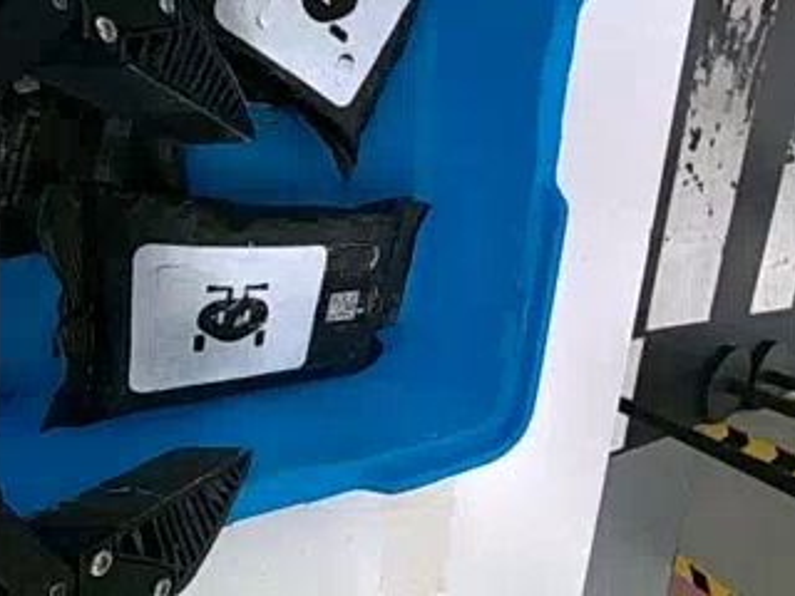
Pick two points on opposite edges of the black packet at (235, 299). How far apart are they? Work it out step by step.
True size ≈ 12.9 cm
Edges: (61, 306), (403, 294)
Apparent size = √((403 − 61)² + (306 − 294)²) = 342 px
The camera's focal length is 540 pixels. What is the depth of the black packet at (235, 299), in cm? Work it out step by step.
Depth = focal length × true size / apparent size = 540 × 12.9 / 342 = 20.4 cm
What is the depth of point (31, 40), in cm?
9.5
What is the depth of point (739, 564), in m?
2.09
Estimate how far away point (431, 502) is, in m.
0.33
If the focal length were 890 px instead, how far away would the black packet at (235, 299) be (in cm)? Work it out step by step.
Depth = focal length × true size / apparent size = 890 × 12.9 / 342 = 33.6 cm
